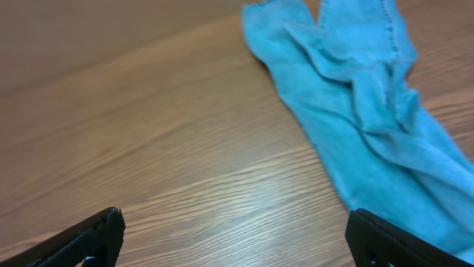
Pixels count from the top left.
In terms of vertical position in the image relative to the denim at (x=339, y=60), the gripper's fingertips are further down.
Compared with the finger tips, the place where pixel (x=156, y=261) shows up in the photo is lower.
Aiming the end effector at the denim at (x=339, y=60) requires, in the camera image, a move up.
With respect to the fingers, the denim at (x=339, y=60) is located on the right.
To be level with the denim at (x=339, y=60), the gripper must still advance 352 mm.
